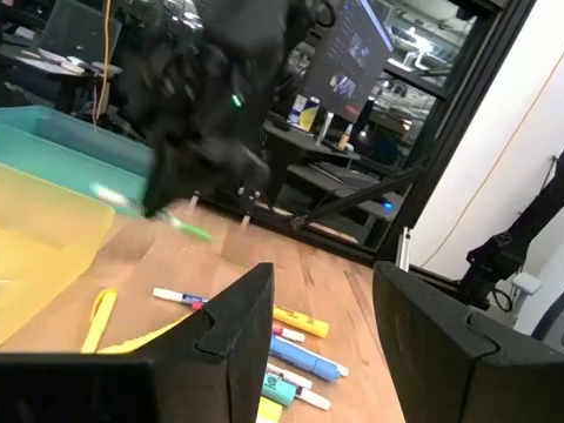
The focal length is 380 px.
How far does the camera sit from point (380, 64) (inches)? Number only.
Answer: 61.5
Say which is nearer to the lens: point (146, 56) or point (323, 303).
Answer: point (146, 56)
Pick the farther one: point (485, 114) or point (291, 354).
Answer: point (485, 114)
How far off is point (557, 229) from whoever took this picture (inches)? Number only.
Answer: 33.1
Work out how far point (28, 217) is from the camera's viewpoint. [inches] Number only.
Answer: 16.4
